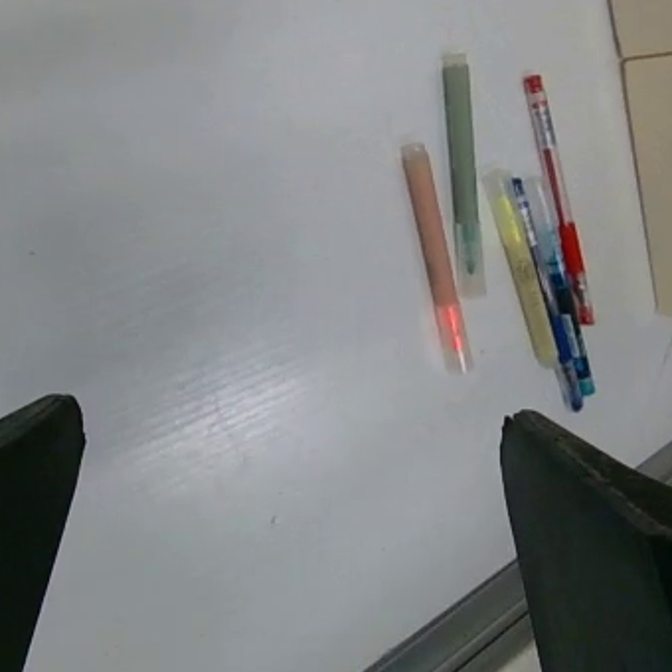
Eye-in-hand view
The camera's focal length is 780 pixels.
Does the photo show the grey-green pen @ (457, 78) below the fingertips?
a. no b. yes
a
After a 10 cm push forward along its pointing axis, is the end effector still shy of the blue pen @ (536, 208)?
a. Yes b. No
a
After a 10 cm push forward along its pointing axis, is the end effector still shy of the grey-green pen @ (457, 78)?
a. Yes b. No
a
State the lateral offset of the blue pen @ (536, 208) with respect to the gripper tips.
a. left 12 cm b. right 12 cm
b
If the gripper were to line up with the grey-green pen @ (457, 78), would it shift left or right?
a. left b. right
b
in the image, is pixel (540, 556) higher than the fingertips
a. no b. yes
a
